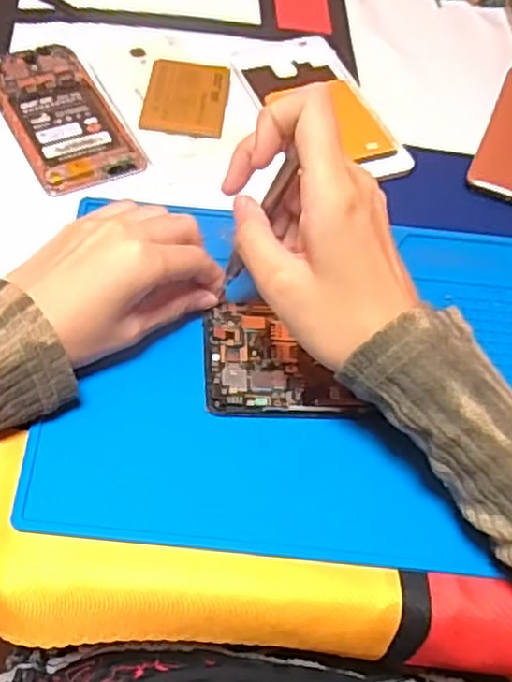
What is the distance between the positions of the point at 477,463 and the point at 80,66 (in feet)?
1.309

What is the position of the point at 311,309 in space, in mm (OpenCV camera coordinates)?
(23, -12, 320)

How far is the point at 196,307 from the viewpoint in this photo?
389mm

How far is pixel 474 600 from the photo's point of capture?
12.66 inches

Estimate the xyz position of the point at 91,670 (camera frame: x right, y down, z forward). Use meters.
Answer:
(-0.101, 0.203, 0.389)

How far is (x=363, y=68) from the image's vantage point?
0.580 meters

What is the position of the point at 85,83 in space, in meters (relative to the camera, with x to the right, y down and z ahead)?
(-0.122, -0.175, 0.519)

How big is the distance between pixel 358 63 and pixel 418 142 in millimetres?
98

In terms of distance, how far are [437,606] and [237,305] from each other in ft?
0.631

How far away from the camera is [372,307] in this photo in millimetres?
318

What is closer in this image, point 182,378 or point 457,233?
point 182,378

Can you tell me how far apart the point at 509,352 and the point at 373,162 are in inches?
6.47

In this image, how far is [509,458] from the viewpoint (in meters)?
0.302

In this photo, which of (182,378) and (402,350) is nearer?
(402,350)

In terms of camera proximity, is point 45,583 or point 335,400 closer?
point 45,583

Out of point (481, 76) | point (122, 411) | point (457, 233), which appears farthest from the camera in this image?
point (481, 76)

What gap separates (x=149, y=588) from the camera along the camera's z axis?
312 mm

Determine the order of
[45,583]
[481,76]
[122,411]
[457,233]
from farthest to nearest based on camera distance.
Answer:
[481,76]
[457,233]
[122,411]
[45,583]

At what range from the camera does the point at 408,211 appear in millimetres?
489

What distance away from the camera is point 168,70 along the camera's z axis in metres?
0.531

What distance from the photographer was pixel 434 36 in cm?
61.4

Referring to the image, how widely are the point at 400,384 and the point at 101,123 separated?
0.975ft

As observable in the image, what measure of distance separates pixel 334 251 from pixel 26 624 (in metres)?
0.222
